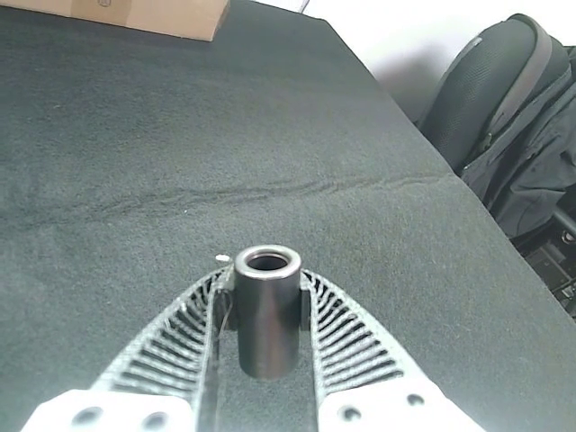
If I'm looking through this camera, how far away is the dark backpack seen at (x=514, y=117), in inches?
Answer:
About 27.9 inches
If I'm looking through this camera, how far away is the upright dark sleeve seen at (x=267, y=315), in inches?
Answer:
About 4.7 inches
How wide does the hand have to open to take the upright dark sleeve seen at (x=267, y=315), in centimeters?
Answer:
About 2.0 centimeters
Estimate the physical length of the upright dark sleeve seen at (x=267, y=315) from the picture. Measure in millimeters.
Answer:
About 41 millimeters
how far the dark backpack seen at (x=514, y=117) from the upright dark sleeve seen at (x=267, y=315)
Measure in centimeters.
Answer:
About 74.0 centimeters
